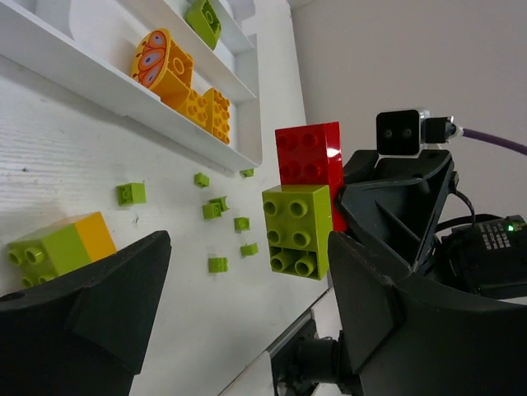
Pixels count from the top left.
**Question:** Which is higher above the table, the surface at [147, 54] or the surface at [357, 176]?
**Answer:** the surface at [357, 176]

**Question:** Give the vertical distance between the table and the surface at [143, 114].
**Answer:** ~0.02 metres

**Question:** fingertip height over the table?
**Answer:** ~0.13 metres

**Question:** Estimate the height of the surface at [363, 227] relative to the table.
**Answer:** ~0.17 metres

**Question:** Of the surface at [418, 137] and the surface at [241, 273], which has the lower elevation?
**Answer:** the surface at [241, 273]

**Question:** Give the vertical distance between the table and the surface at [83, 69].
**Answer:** ~0.03 metres

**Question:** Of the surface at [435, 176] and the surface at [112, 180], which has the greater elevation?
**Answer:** the surface at [435, 176]

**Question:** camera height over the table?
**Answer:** ~0.20 metres

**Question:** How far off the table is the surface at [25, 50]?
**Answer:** ~0.02 metres

